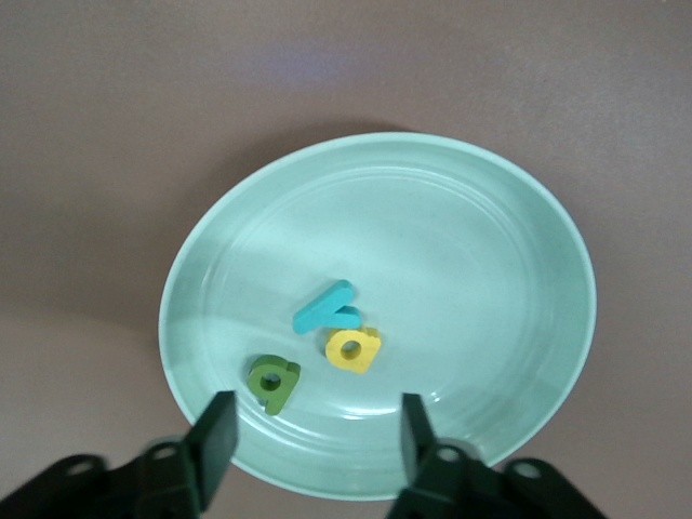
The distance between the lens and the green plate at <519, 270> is 7.9in.
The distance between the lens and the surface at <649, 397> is 9.9in.
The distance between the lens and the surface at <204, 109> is 6.6in.
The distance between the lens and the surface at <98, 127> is 6.6in.
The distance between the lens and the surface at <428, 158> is 6.8in.
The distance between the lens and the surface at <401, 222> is 7.5in.
